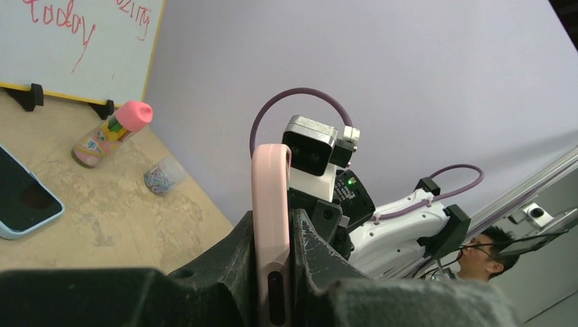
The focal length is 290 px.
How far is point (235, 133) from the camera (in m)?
0.743
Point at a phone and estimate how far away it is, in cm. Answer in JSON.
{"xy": [31, 207], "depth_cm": 32.2}
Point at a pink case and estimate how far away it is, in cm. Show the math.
Position in the image: (271, 154)
Endpoints: (254, 235), (288, 235)
Size in pixels = 288 - 254 = 34 px
Actual size: about 1.1 cm
Depth = focal length * actual size / size in pixels = 290 * 1.1 / 34 = 9.4 cm
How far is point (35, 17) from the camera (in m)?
0.398
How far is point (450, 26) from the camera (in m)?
0.681
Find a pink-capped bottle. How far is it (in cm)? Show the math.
Position in the image: (99, 143)
Endpoints: (77, 161), (148, 105)
Size in pixels = sqrt((148 - 77)^2 + (161 - 105)^2) = 90 px
Actual size: about 13.5 cm
Depth = focal length * actual size / size in pixels = 290 * 13.5 / 90 = 43.5 cm
